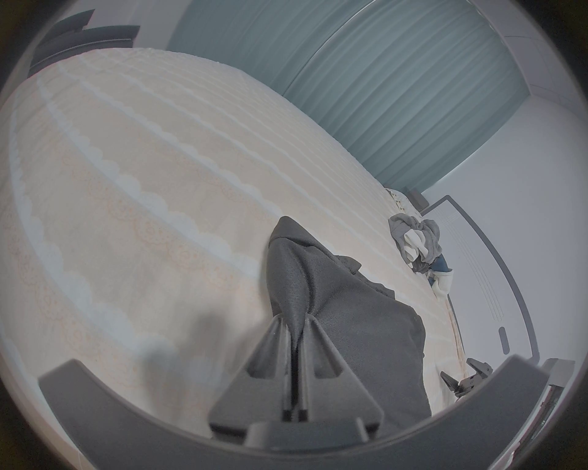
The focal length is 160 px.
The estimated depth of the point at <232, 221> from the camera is 0.13 metres.
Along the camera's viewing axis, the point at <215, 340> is 0.08 metres out.
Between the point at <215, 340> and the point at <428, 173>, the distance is 2.03 metres.
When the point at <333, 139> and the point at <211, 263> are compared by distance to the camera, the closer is the point at <211, 263>.
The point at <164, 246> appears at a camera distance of 0.08 metres.
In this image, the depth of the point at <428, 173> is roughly 1.29 metres.
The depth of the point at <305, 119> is 0.73 metres.
